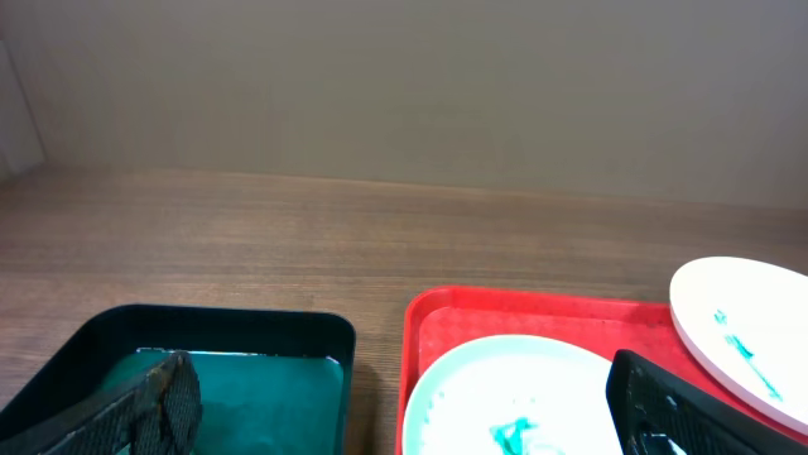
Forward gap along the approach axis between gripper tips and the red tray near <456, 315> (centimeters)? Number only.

22.6

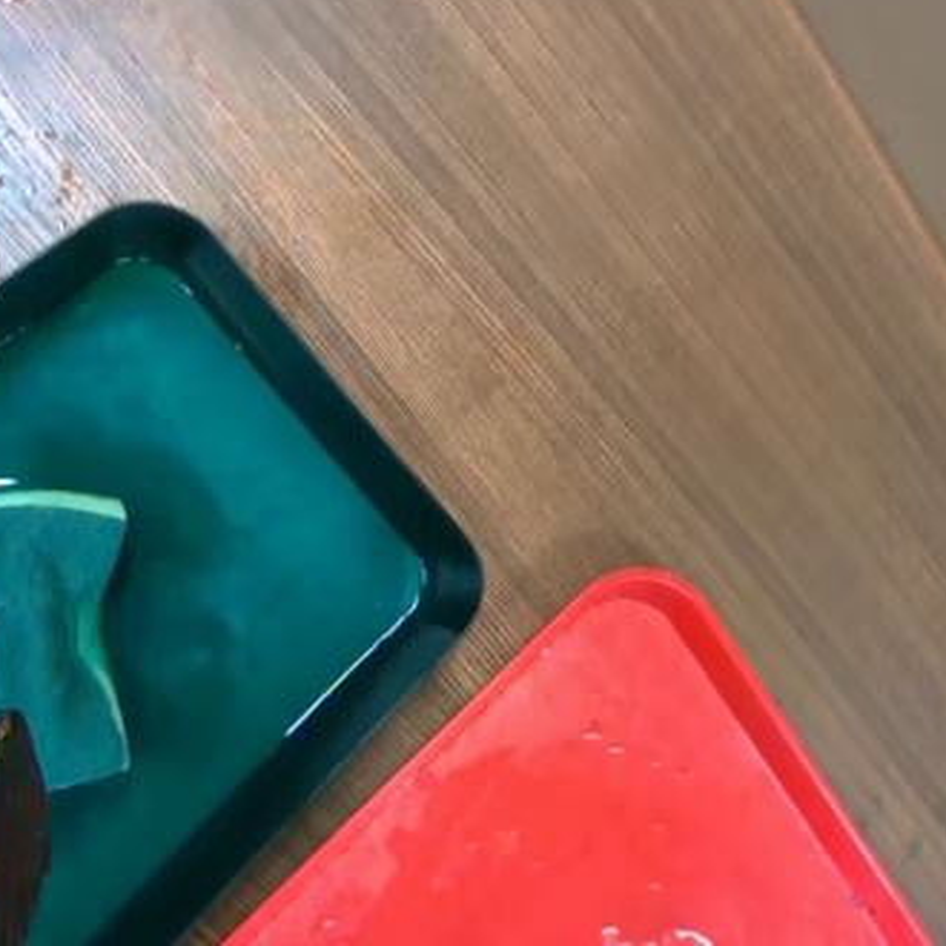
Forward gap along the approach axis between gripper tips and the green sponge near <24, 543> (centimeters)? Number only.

16.9

